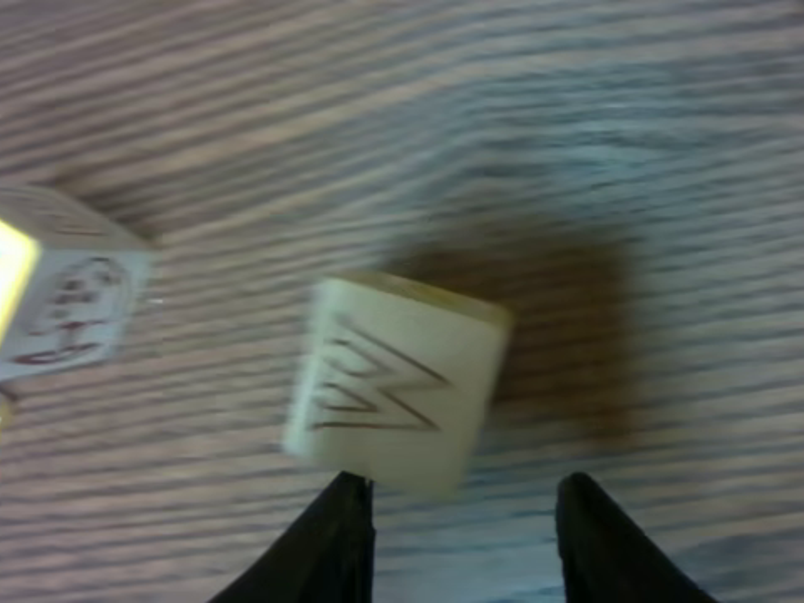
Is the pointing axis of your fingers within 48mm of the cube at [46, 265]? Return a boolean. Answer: False
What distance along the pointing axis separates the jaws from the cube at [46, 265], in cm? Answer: Approx. 1.7cm.
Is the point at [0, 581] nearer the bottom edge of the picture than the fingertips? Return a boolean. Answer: True.
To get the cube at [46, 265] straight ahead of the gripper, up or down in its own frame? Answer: Up.
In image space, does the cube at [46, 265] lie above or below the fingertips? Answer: Above.
